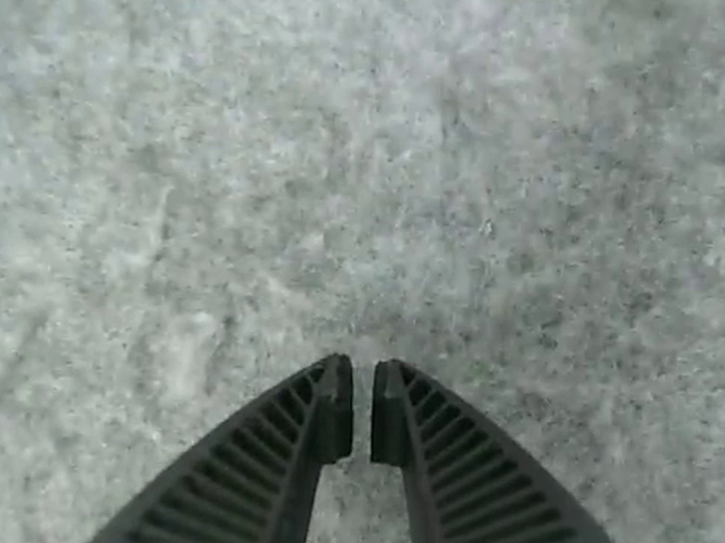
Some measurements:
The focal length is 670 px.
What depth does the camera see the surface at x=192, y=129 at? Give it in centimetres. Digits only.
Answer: 14
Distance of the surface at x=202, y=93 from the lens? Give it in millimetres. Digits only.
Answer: 145
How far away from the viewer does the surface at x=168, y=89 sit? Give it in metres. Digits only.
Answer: 0.14
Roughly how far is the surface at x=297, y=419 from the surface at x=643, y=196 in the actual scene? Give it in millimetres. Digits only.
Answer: 86
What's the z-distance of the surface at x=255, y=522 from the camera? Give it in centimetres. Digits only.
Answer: 9
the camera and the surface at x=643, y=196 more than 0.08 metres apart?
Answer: Yes
